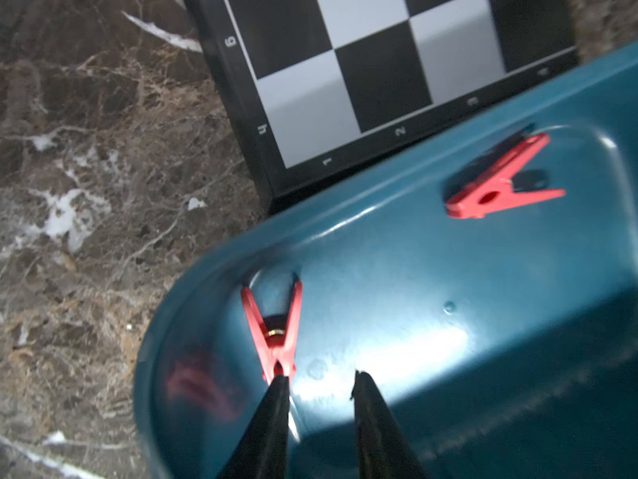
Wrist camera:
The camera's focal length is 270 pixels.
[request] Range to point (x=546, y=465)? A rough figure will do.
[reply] approximately 0.13 m
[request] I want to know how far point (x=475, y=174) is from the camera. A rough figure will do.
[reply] approximately 0.14 m
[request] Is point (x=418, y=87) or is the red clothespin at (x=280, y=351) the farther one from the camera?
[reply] the red clothespin at (x=280, y=351)
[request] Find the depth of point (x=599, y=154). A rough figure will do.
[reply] approximately 0.14 m
